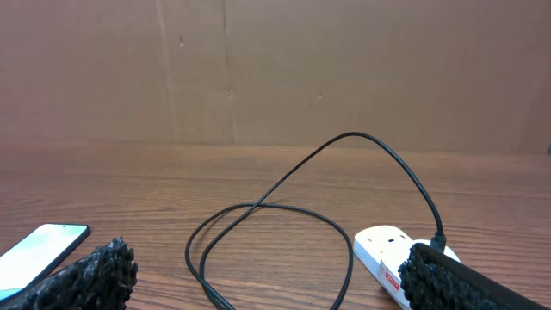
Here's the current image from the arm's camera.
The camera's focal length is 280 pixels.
**Question:** Up or down from the gripper's aim in the wrist cam: how far to the phone?
**Answer:** 18.2 centimeters down

**Question:** The phone sideways from the fingers: how far?
**Answer:** 29.0 centimeters to the left

**Question:** Compute the distance along the gripper's forward axis from the finger tips to the phone.
**Answer:** 17.5 centimeters

